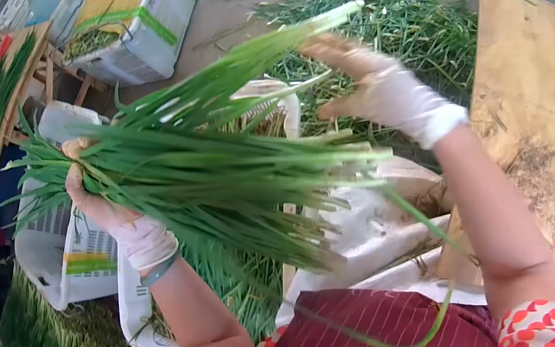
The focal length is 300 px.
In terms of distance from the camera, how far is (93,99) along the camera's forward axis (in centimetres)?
123.5

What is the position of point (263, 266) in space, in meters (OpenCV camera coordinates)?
(-0.038, 0.211, 0.655)

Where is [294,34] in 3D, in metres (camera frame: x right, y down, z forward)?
(0.010, -0.100, 0.200)

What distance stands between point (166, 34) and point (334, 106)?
3.338ft

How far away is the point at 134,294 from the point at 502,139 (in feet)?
2.829

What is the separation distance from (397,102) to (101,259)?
1.033 m

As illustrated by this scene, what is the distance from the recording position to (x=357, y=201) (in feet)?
1.485

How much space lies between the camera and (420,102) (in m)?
0.229

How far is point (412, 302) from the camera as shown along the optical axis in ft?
0.846

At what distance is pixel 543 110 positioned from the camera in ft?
1.094

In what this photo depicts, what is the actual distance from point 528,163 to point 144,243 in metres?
0.528

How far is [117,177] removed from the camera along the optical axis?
9.37 inches

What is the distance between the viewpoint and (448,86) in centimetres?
66.7

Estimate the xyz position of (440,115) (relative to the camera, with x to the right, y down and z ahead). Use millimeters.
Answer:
(138, -49, 224)

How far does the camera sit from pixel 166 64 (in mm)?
1087

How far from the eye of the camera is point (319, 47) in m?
0.282
